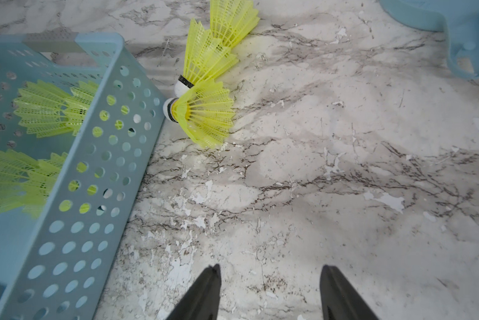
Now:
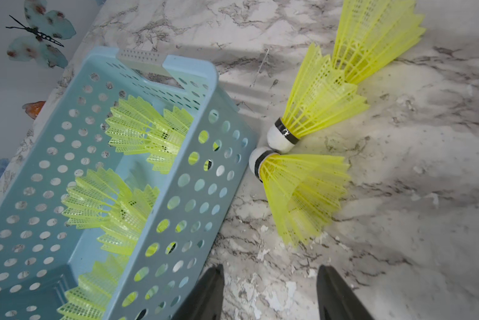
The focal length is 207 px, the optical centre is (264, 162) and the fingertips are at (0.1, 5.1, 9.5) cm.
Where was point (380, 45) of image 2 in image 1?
[241, 24]
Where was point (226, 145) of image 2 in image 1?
[139, 98]
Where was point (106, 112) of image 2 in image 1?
[12, 96]
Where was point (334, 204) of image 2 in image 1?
[229, 124]
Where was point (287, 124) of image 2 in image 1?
[189, 79]
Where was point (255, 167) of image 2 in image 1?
[168, 110]
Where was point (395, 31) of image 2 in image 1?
[248, 15]
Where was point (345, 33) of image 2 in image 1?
[218, 14]
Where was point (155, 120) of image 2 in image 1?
[70, 99]
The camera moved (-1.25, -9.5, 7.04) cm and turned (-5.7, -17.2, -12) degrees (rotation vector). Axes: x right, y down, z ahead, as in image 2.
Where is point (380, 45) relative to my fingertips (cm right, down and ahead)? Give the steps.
In image 1: (241, 24)
Lens distortion: small, but non-square pixels can throw off triangulation
Estimated depth ~ 14.7 cm
Right of the camera ~ 8.3 cm
Down from the camera ~ -7.7 cm
From the fingertips = (right, down, depth) - fingertips = (8.3, -7.7, 14.7) - (0.1, 5.1, 9.5) = (8.2, -12.8, 5.2) cm
Would closing now pinch that exact spot? no
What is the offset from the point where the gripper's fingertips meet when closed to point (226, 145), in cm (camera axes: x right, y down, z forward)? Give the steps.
In image 1: (139, 98)
Lens distortion: small
Without the rotation = (139, 98) rotated by (5.7, 17.2, 12) degrees = (225, 66)
Disparity in y = 66 - 145 = -79 px
Pixels from centre = 66 - 162 = -96 px
Depth = (focal length * move down - pixels from centre * move ahead) / disparity = (207 * (-9.5) - (-96) * 7.04) / (-79) = (-1966.5 - (-675.84)) / (-79) = -1290.66 / (-79) = 16.3 cm
Right of the camera = (x - centre x) * depth / focal length = (226 - 264) * 16.3 / 207 = -3.0 cm
Down from the camera = (y - centre y) * depth / focal length = (145 - 162) * 16.3 / 207 = -1.3 cm
From the fingertips = (right, down, depth) - fingertips = (-3.0, -1.3, 16.3) - (0.1, 5.1, 9.5) = (-3.1, -6.4, 6.8) cm
Would closing now pinch that exact spot? no
